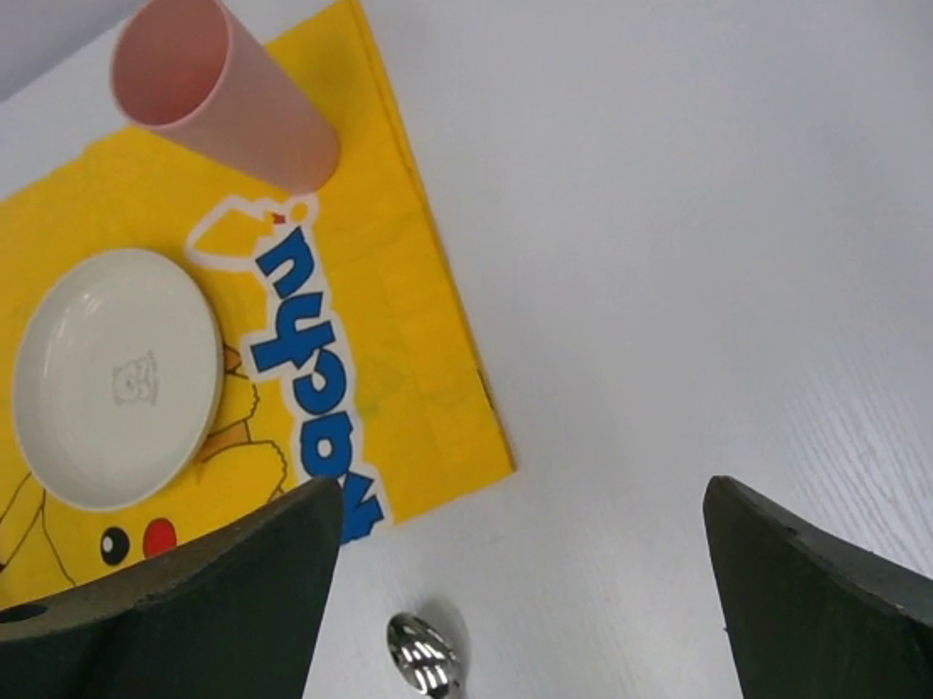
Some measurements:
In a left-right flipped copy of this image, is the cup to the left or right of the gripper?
right
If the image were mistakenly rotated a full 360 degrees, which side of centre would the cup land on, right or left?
left
